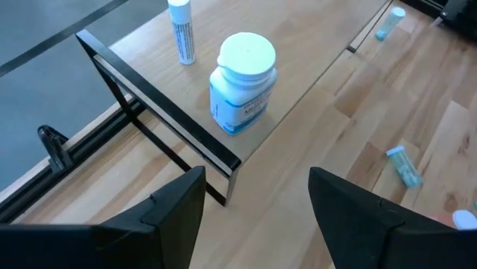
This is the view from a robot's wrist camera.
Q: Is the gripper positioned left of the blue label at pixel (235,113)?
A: No.
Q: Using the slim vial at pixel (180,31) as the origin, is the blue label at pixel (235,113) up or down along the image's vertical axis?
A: Down.
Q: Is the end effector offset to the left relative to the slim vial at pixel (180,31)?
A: No.
